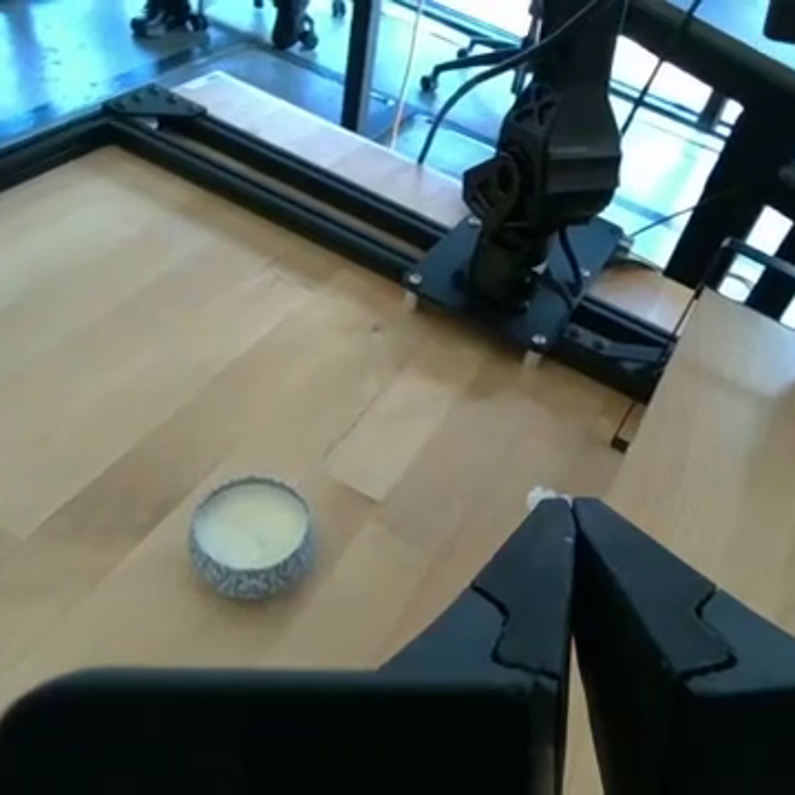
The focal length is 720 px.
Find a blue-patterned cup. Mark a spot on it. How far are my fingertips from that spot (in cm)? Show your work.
Where the fingertips would meet: pixel (565, 529), depth ≈ 11.0 cm
Blue-patterned cup: pixel (252, 533), depth ≈ 36.6 cm
Ahead = object depth − fingertip depth = 36.6 − 11.0 = 25.6 cm
Right of the fingertips ≈ -13.7 cm
Down from the fingertips ≈ 4.7 cm
Total distance = √(ahead² + right² + down²) = √(25.6² + (-13.7)² + 4.7²) = 29.4 cm
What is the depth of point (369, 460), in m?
0.455
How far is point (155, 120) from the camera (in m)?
0.621
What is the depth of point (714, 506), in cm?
29.9
